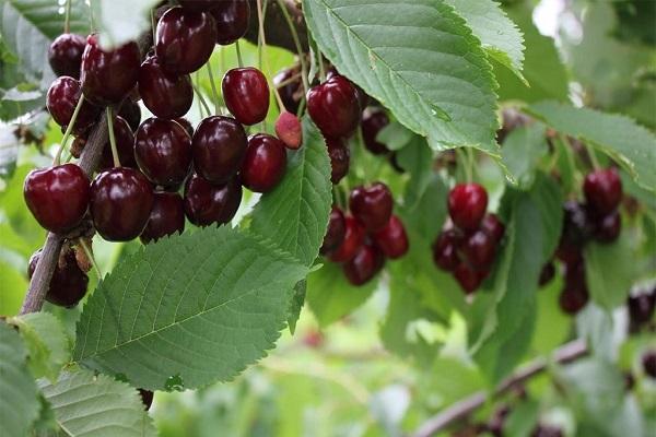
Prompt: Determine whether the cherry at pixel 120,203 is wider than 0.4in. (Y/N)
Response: Y

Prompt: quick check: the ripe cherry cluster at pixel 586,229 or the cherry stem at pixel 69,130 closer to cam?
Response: the cherry stem

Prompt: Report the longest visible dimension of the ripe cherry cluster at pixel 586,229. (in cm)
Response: 7.9cm

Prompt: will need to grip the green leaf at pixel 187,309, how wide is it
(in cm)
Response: 5.1cm

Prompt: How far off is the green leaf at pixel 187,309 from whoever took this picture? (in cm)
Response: 44.5cm

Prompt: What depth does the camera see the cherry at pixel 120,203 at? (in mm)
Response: 437mm

